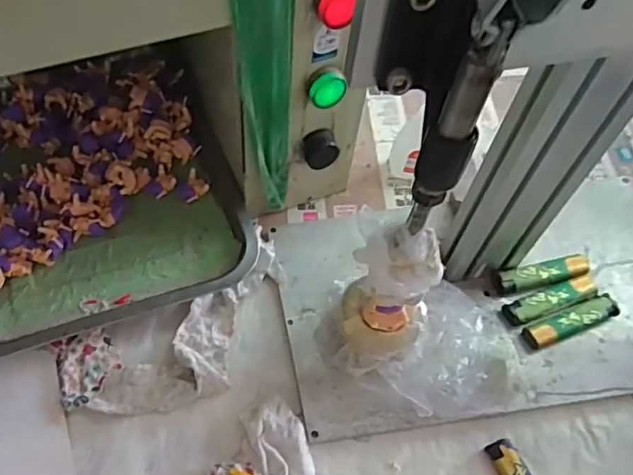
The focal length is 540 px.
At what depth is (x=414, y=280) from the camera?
1.099 feet

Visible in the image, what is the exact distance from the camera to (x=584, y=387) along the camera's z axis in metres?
0.45

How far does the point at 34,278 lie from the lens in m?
0.45

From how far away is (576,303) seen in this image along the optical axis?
18.93 inches

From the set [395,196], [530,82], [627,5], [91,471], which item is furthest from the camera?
[395,196]

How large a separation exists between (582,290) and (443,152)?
28.8 cm

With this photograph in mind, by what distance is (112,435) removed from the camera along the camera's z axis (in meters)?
0.40

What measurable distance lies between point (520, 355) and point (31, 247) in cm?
42.4

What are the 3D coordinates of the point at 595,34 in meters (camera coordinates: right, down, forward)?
(0.123, -0.089, 0.276)

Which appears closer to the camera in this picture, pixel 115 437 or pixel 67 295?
pixel 115 437

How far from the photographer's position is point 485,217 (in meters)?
0.43

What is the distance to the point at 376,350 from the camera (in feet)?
1.37

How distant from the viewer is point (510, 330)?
1.549 feet

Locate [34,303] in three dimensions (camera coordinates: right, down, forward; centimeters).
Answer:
(-24.5, 5.7, 44.0)

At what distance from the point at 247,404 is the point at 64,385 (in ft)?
0.49

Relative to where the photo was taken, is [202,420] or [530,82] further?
[202,420]

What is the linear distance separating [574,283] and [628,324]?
0.05 metres

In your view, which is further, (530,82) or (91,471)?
(91,471)

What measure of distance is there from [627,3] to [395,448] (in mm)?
314

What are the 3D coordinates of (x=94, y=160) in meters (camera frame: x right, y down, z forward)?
(-0.216, -0.073, 0.510)

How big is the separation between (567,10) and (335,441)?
0.31m

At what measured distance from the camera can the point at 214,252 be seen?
19.04 inches

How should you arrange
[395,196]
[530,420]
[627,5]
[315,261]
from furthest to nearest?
[395,196] → [315,261] → [530,420] → [627,5]
